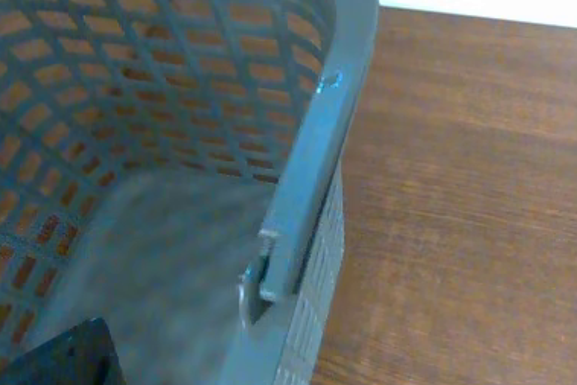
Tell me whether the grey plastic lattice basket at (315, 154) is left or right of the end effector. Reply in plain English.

The answer is left.

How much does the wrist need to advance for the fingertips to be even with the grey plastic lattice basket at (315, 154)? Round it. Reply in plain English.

9 cm in the pointing direction.

